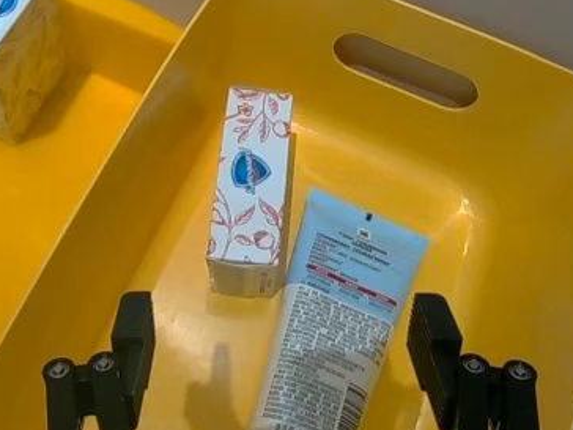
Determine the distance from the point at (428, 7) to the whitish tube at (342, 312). 6.2 inches.
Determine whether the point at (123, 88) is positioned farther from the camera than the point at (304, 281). Yes.
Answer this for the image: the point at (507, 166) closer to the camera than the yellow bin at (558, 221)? No.
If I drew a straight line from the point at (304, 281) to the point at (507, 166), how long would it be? 5.4 inches.
